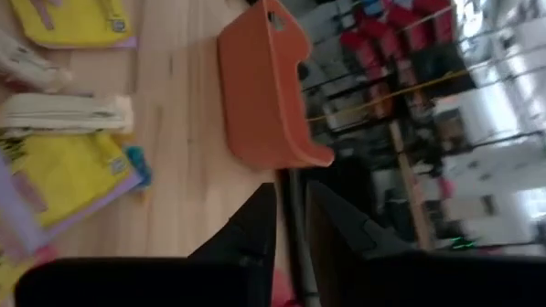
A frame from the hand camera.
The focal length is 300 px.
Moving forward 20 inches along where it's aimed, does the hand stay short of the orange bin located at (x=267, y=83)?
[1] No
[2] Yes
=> 1
